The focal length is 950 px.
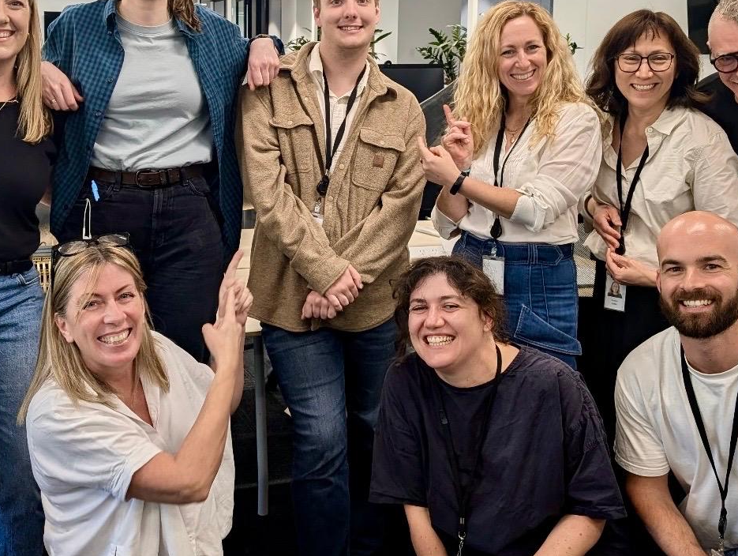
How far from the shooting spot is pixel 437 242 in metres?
3.55

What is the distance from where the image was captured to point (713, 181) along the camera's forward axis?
2.30 m

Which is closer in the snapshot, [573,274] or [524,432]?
[524,432]

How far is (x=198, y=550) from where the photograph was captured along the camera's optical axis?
181cm

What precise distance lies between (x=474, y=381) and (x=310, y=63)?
85cm

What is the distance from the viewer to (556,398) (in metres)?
1.97

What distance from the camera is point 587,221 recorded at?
8.52ft

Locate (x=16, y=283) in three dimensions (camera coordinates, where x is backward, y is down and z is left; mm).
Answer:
(-2044, 13, 770)

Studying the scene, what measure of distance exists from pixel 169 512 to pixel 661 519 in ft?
3.25

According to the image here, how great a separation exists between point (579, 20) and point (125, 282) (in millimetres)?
9153

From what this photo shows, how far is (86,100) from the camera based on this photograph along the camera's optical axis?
6.96 ft

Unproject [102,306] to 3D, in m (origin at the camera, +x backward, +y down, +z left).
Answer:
(-1.75, 0.05, 0.50)

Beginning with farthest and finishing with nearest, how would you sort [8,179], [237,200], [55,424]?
[237,200], [8,179], [55,424]

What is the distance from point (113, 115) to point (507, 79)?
953mm

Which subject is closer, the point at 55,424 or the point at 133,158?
the point at 55,424

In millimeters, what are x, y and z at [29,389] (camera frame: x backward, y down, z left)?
(-1822, 217, 659)

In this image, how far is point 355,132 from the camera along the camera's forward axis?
2238 millimetres

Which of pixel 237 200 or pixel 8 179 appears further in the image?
pixel 237 200

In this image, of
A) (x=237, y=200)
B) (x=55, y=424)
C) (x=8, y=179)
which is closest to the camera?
(x=55, y=424)

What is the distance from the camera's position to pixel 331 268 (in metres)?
2.15

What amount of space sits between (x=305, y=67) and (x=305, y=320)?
0.60 m

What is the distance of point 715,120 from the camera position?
242cm

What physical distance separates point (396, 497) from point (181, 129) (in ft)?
3.17
